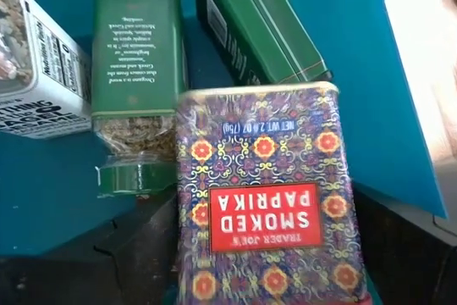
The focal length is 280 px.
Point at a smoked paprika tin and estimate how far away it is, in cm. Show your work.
Pixel: (271, 238)
Endpoints: (179, 195), (351, 193)
Span in pixels = √((351 - 179)² + (195 - 193)²) = 172 px
True span ≈ 5.5 cm
Distance from the camera = focal length · true span / span in pixels = 280 · 5.5 / 172 = 9.0 cm
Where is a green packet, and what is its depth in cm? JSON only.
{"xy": [140, 80], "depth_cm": 12.8}
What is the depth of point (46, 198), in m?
0.164
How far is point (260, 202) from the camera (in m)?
0.086
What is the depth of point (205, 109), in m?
0.092
